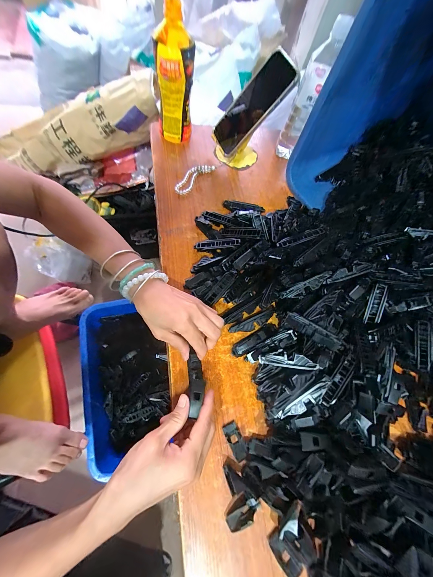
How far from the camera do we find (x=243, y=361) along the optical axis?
31.4cm

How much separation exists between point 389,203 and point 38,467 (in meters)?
0.79

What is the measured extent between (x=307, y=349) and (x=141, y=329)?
1.669 feet

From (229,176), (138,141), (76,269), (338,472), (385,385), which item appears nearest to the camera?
(338,472)

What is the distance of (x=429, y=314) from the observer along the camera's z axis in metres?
0.35

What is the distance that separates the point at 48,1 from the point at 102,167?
0.80 metres

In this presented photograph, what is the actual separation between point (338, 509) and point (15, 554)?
0.33 m

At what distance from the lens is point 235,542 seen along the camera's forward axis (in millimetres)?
236

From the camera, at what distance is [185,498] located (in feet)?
0.80

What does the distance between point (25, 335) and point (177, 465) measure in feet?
1.51

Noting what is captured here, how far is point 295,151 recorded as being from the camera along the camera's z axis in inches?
17.07

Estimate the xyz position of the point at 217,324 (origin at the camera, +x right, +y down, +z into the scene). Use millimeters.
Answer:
(2, 47, 280)

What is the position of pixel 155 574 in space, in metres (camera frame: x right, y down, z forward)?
(-0.166, 0.785, 0.588)

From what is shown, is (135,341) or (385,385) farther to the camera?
(135,341)

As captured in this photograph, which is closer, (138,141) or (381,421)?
(381,421)

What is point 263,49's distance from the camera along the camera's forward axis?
1097mm

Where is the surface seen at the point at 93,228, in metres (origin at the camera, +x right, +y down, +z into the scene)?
(-0.169, -0.083, 0.294)

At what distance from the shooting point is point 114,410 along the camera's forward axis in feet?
1.88

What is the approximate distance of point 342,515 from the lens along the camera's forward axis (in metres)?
0.24

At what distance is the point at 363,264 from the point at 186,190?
0.34m

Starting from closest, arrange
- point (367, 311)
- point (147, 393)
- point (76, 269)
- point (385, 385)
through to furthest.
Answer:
point (385, 385)
point (367, 311)
point (147, 393)
point (76, 269)

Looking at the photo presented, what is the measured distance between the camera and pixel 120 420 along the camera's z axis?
567 millimetres

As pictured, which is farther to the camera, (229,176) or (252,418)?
(229,176)
